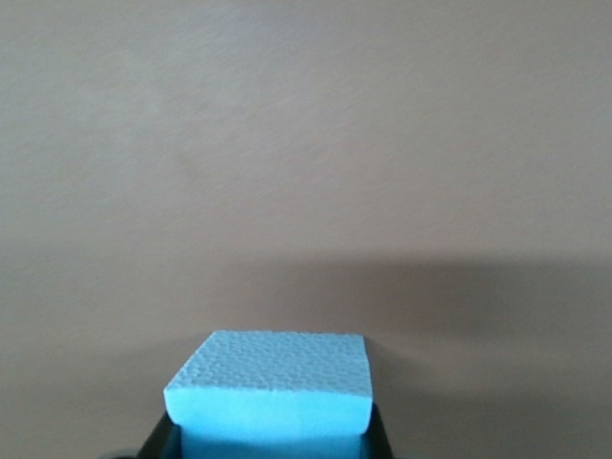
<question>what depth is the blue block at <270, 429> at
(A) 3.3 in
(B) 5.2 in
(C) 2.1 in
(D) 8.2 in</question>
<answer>(B)</answer>
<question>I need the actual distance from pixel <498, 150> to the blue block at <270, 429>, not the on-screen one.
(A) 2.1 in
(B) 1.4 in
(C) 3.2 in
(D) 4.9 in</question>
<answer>(D)</answer>
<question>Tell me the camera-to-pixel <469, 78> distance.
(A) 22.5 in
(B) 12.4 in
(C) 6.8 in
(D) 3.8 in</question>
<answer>(C)</answer>
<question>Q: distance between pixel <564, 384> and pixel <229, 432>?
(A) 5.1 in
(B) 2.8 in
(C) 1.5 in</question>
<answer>(A)</answer>
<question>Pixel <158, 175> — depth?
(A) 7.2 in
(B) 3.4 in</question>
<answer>(A)</answer>
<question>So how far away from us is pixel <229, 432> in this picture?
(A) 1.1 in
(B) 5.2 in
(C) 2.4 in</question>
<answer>(B)</answer>
